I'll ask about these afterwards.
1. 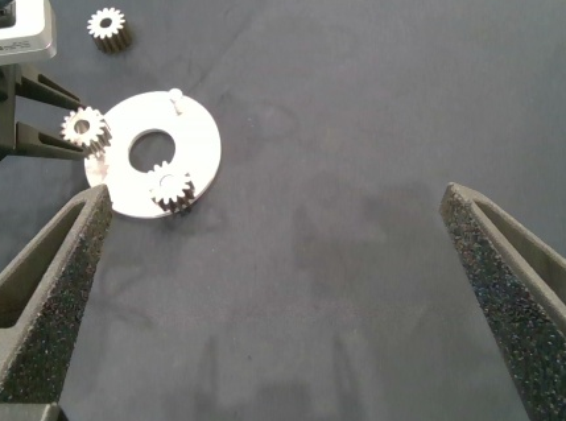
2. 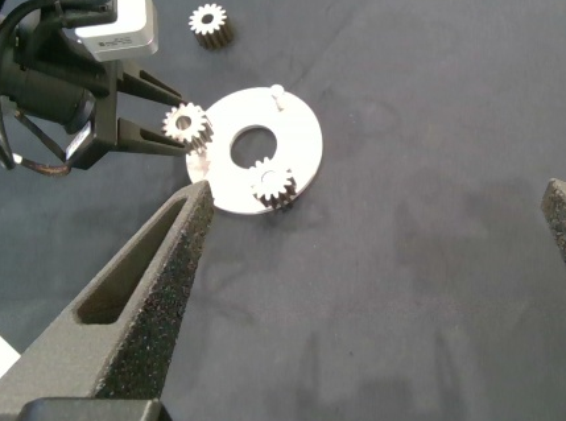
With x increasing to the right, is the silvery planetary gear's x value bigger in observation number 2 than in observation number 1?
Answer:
yes
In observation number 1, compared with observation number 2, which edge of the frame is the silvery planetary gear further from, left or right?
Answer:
right
